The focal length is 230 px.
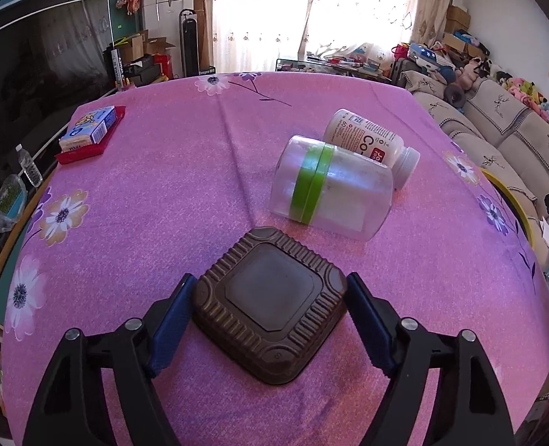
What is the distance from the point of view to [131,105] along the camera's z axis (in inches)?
8.97

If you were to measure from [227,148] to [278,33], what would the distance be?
267.0 centimetres

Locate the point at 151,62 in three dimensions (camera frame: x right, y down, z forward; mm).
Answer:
(-1004, -1323, 1346)

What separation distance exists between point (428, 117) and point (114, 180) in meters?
0.44

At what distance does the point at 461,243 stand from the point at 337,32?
9.321 feet

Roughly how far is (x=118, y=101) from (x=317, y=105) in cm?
26.8

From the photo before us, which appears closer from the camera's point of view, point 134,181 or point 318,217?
point 318,217

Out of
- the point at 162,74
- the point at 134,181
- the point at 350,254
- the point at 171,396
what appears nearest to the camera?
the point at 171,396

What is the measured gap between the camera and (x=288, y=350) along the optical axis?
3.20 inches

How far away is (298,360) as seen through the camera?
81mm

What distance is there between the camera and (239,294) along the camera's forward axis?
0.09 meters

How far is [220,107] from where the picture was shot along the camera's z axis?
0.23 metres

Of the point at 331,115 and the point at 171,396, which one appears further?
the point at 331,115

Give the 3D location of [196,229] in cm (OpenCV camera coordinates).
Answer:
(-4.5, 0.4, 12.8)

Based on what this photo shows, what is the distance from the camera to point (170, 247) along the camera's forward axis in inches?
4.65

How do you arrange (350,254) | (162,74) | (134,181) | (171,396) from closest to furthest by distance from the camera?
(171,396) < (350,254) < (134,181) < (162,74)

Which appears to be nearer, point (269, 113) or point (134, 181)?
point (134, 181)

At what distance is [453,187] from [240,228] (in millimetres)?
214

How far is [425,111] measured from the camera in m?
0.30

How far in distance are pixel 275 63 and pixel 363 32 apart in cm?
112.7

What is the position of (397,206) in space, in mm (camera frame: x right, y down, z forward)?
(92, -12, 156)

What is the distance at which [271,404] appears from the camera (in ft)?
0.24

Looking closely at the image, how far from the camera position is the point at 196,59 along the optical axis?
1.69 metres
